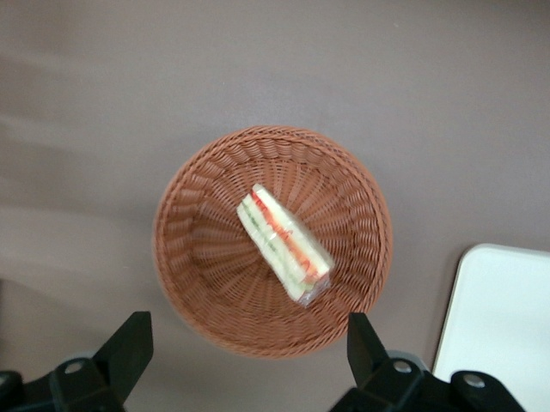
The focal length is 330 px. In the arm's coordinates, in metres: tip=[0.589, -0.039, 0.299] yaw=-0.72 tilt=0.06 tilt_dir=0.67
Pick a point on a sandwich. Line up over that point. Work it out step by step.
Sandwich: pixel (283, 243)
Spot straight below the gripper: (263, 236)
Gap right in the image: about 0.022 m
Gap up in the image: about -0.005 m
Image right, in the arm's axes = (cos(yaw), sin(yaw)) = (cos(-0.72), sin(-0.72)) = (0.752, -0.659)
Image up, in the arm's axes = (-sin(yaw), cos(yaw)) = (0.659, 0.752)
Move = gap right * image right + gap up * image up = 0.022 * (0.752, -0.659) + (-0.005) * (0.659, 0.752) = (0.013, -0.018) m
Goal = tip + move = (0.589, -0.039) + (0.013, -0.018) = (0.602, -0.057) m
Distance to move = sqrt(0.013^2 + (-0.018)^2) = 0.022 m
Already lined up (within 0.02 m)? 0.022 >= 0.02, so no
